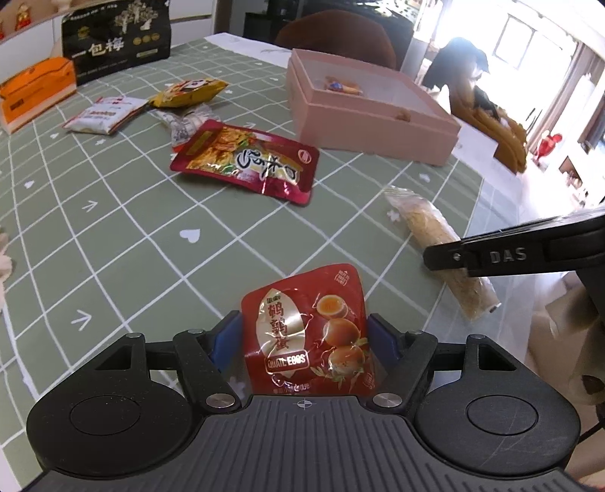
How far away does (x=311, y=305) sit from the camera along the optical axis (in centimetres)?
14.1

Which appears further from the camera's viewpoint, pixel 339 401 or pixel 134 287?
pixel 134 287

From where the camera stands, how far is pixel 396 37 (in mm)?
1474

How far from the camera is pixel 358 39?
2.731 feet

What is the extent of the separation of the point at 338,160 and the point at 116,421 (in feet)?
0.941

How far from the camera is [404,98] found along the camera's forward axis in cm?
39.7

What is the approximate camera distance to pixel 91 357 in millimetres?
124

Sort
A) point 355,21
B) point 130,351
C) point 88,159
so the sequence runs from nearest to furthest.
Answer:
point 130,351
point 88,159
point 355,21

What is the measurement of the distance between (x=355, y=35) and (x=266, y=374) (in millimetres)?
1142

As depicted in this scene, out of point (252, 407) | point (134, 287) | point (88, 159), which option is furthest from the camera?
point (88, 159)

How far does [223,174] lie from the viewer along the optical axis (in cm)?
21.8

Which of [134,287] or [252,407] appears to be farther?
[134,287]

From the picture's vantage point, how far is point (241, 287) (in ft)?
0.579

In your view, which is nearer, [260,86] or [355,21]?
[260,86]

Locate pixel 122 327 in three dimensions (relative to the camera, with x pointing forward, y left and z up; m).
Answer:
(0.142, 0.109, -0.047)

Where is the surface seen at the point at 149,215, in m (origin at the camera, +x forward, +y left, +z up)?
(0.196, 0.120, 0.027)

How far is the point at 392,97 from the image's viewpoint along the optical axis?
0.427 m

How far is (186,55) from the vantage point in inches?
17.91

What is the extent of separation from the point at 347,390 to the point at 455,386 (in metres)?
0.072

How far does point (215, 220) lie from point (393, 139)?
21.6cm

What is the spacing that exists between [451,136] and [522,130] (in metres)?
2.107

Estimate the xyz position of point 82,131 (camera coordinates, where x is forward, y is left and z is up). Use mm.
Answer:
(247, 273, 146)

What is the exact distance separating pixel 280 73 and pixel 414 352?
503 millimetres
